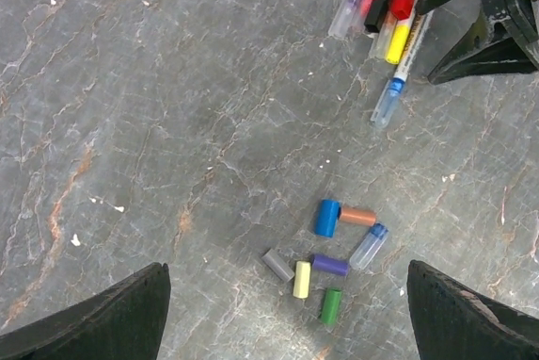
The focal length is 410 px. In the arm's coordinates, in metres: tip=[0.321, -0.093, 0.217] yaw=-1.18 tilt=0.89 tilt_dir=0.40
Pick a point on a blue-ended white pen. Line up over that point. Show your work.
Blue-ended white pen: pixel (389, 97)
Where the gripper would land: (292, 242)
Gap right in the picture: about 0.085 m
Gap up in the picture: about 0.125 m
Picture right, in the arm's axes = (cos(yaw), sin(yaw)) = (cos(-1.18), sin(-1.18)) = (0.381, -0.925)
Picture up, in the arm's axes = (-sin(yaw), cos(yaw)) = (0.925, 0.381)
Move = gap right * picture right + gap up * picture up = 0.085 * (0.381, -0.925) + 0.125 * (0.925, 0.381) = (0.148, -0.031) m
Goal = tip + move = (0.321, -0.093) + (0.148, -0.031) = (0.469, -0.124) m
Distance to move = sqrt(0.148^2 + (-0.031)^2) = 0.151 m
Lined up to begin with (within 0.02 m)? 0.151 >= 0.02, so no
